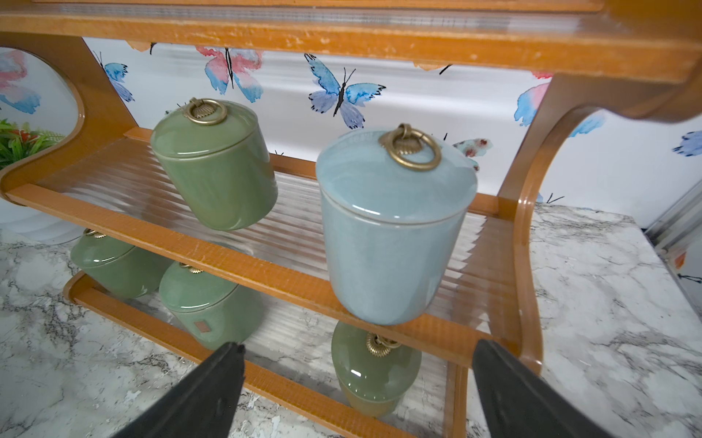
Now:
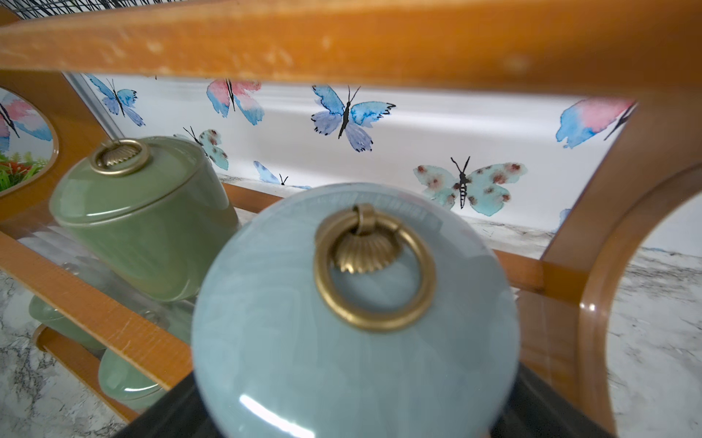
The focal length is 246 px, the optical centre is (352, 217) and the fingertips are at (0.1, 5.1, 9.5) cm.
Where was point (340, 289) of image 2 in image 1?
[400, 156]
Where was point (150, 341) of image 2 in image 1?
[221, 255]
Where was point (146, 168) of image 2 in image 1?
[223, 122]
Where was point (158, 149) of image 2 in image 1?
[226, 110]
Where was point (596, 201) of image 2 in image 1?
[526, 147]
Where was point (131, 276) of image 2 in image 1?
[201, 207]
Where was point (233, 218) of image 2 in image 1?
[271, 171]
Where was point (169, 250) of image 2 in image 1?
[232, 187]
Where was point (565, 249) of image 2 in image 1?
[510, 183]
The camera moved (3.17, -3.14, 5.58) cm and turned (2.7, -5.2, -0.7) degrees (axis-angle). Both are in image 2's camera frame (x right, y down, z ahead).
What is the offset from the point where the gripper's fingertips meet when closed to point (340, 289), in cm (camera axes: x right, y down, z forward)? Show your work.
Same point in image 1: (400, 156)
Lens distortion: small, but non-square pixels can throw off triangulation
Depth ≈ 5.3 cm
Right of the camera ≈ -0.3 cm
Down from the camera ≈ 1.4 cm
Offset = (right, down, depth) - fingertips = (-0.3, 1.4, 5.3) - (0.1, 5.1, 9.5) = (-0.4, -3.7, -4.2) cm
Is that point where the fingertips would close? no
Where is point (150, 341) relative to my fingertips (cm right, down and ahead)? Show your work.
Same point in image 1: (221, 255)
Lens distortion: small
Corrected for the turn = (221, 255) rotated by (-2.7, 5.2, 0.7) degrees = (247, 264)
Shift in x = 247 - 150 = 97 px
Pixels from centre = 247 - 352 = -105 px
Depth = (focal length * move right - pixels from centre * move ahead) / shift = (246 * 3.17 - (-105) * 5.58) / 97 = (779.82 - (-585.9)) / 97 = 1365.72 / 97 = 14.1 cm
Right of the camera ≈ -11.6 cm
Down from the camera ≈ 6.7 cm
Offset = (right, down, depth) - fingertips = (-11.6, 6.7, 14.1) - (0.1, 5.1, 9.5) = (-11.7, 1.6, 4.6) cm
Is that point where the fingertips would close? no
